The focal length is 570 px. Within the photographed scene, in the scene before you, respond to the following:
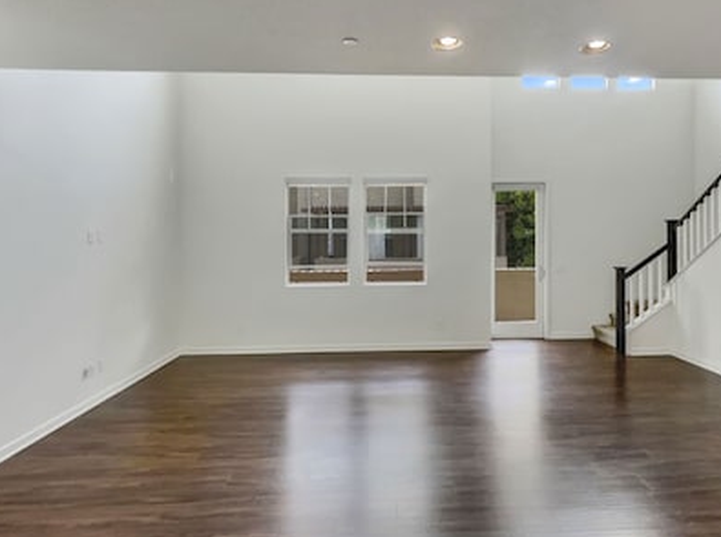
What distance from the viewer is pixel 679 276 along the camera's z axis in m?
6.62

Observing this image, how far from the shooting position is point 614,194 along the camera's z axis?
8.07m

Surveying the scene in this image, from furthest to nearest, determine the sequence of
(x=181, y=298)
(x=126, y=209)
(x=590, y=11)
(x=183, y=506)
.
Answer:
1. (x=181, y=298)
2. (x=126, y=209)
3. (x=183, y=506)
4. (x=590, y=11)

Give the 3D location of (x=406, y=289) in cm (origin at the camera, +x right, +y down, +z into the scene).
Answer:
(62, 28, 757)

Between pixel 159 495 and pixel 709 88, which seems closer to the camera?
pixel 159 495

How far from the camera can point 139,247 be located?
6142mm

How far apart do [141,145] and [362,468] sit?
14.0 ft

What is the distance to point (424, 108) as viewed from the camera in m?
7.49

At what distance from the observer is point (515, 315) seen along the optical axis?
8.45 metres

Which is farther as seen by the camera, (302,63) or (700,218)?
(700,218)

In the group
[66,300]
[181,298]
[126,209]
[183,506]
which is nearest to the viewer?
[183,506]

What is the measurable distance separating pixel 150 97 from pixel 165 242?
1.64 metres

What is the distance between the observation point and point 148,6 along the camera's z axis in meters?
2.74

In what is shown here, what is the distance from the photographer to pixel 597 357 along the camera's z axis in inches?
270

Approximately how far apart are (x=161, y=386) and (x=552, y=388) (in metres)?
3.88

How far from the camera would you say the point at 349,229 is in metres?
7.71

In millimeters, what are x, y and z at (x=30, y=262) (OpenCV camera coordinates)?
(-2310, -45, 4178)

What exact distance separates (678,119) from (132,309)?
302 inches

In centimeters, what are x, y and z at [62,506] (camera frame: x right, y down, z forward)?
(-161, 129, 322)

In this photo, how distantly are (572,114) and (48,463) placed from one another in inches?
295

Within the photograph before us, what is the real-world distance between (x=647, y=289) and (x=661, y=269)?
50cm

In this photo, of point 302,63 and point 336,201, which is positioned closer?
point 302,63

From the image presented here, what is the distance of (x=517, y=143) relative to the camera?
814cm
